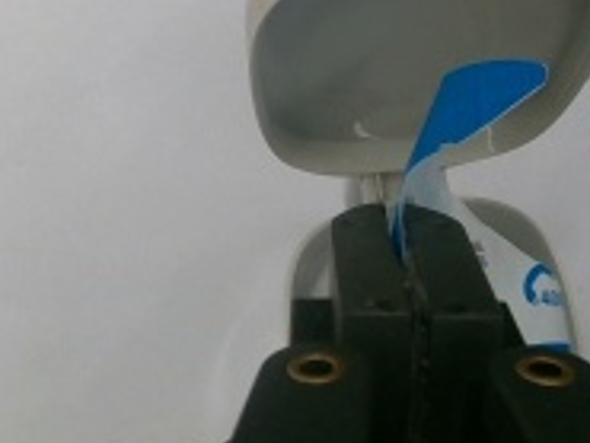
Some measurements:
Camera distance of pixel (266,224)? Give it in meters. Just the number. 0.298
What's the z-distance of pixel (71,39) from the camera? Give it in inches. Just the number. 13.3
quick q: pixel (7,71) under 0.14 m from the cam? No
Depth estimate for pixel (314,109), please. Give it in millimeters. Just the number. 166
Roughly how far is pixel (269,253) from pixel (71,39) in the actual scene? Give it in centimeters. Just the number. 14.3
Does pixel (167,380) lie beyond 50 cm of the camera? No
